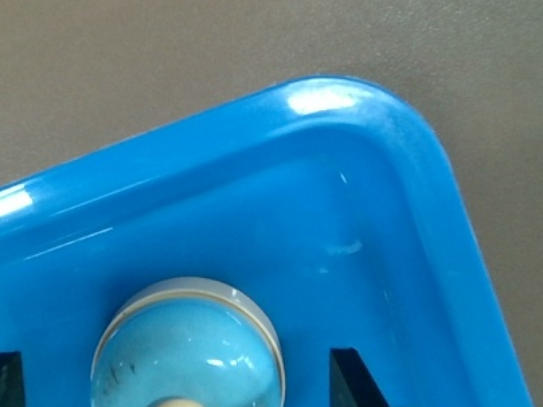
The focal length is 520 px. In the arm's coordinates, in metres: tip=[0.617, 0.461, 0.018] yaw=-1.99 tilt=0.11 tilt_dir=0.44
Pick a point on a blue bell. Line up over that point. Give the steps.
Blue bell: pixel (187, 378)
Spot straight below the gripper: (176, 359)
Error right in the image ≈ 0.005 m
Error up in the image ≈ 0.002 m
Image right, in the arm's axes = (cos(yaw), sin(yaw)) = (cos(-1.99), sin(-1.99)) = (-0.407, -0.913)
Image up, in the arm's axes = (-sin(yaw), cos(yaw)) = (0.913, -0.407)
Move = error right × image right + error up × image up = 0.005 × (-0.407, -0.913) + 0.002 × (0.913, -0.407) = (0.000, -0.005) m
Goal = tip + move = (0.617, 0.461) + (0.000, -0.005) = (0.617, 0.456) m
Length of the move = √(0.000² + (-0.005)²) = 0.005 m
Lined up to begin with (within 0.02 m)? 0.005 < 0.02, so yes
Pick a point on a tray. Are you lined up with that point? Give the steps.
Tray: pixel (409, 169)
Spot straight below the gripper: (176, 359)
Error right in the image ≈ 0.068 m
Error up in the image ≈ 0.060 m
Image right, in the arm's axes = (cos(yaw), sin(yaw)) = (cos(-1.99), sin(-1.99)) = (-0.407, -0.913)
Image up, in the arm's axes = (-sin(yaw), cos(yaw)) = (0.913, -0.407)
Move = error right × image right + error up × image up = 0.068 × (-0.407, -0.913) + 0.060 × (0.913, -0.407) = (0.027, -0.087) m
Goal = tip + move = (0.617, 0.461) + (0.027, -0.087) = (0.644, 0.374) m
Length of the move = √(0.027² + (-0.087)²) = 0.091 m
Lined up (within 0.02 m)? 0.091 ≥ 0.02, so no
